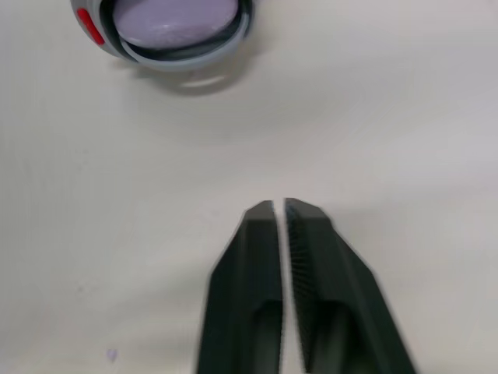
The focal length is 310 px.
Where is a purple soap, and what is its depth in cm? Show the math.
Position in the image: (149, 23)
Edge pixels: (115, 24), (227, 24)
Size in the image = 227 - 115 = 112 px
Real size ≈ 4.3 cm
Depth = focal length * real size / size in the image = 310 * 4.3 / 112 = 11.9 cm
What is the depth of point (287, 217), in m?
0.088
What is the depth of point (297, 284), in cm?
7.6
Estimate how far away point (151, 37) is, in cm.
11.3
